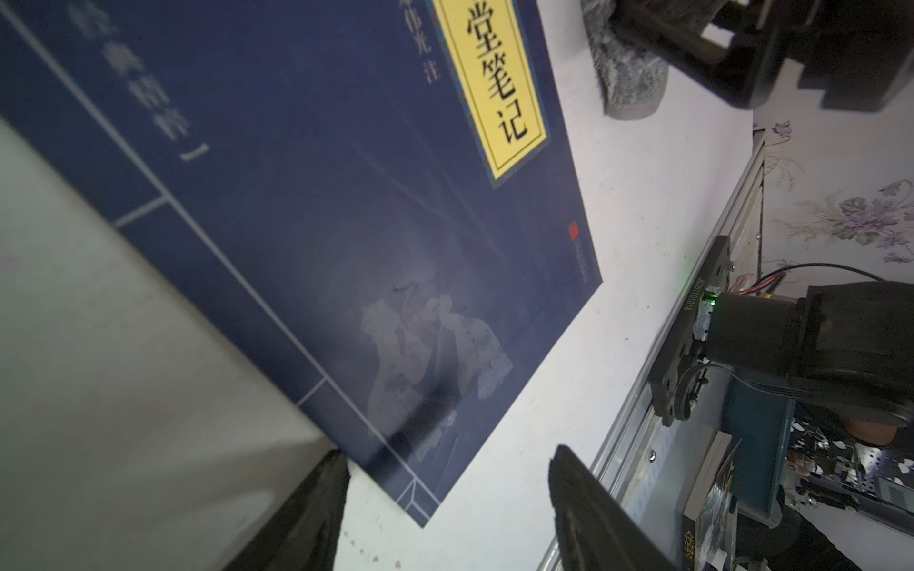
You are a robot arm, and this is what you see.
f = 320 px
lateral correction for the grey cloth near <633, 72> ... right
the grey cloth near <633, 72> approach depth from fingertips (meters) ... 0.12
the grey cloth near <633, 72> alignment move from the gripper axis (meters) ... 0.09 right, 0.10 up
